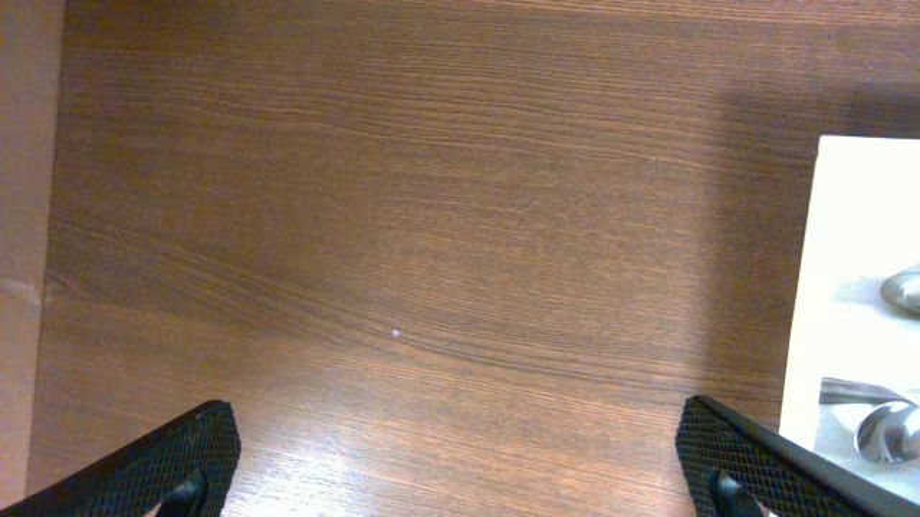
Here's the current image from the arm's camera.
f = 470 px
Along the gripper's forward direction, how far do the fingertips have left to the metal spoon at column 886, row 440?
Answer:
About 14.9 centimeters, forward only.
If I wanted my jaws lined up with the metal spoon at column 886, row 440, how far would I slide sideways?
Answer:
Roughly 27.7 centimeters to the right.
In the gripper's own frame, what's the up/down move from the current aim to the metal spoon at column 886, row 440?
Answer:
Go 16.6 centimeters down.
